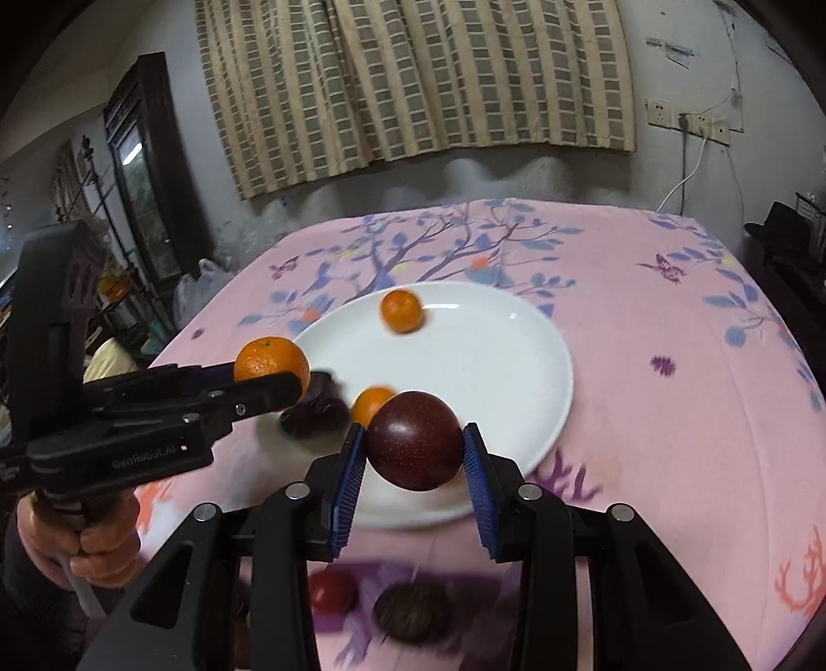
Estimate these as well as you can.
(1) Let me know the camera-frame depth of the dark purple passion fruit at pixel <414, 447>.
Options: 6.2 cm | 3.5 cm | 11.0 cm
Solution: 11.0 cm
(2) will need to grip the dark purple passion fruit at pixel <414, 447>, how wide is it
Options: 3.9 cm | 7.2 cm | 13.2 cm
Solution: 3.9 cm
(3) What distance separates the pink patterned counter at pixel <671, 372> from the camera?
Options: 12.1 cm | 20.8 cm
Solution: 20.8 cm
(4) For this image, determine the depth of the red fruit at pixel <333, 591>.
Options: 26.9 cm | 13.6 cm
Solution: 13.6 cm
